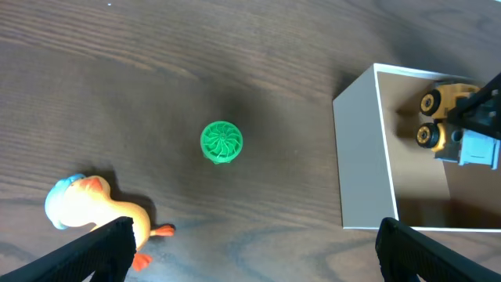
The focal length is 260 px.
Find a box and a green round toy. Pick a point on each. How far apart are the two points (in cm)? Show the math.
Box: at (441, 196), depth ≈ 37.7 cm
Green round toy: at (221, 138), depth ≈ 30.7 cm
Gap in the image plane ≈ 33.1 cm
Depth gap = 37.7 - 30.7 = 7.0 cm
Straight-line distance = √(gap in the image plane² + depth gap²) = √(33.1² + 7.0²) = 33.8 cm
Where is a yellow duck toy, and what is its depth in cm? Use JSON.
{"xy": [81, 204], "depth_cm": 24.3}
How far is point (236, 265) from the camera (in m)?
0.29
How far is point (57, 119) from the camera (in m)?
0.30
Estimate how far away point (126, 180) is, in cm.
29.8
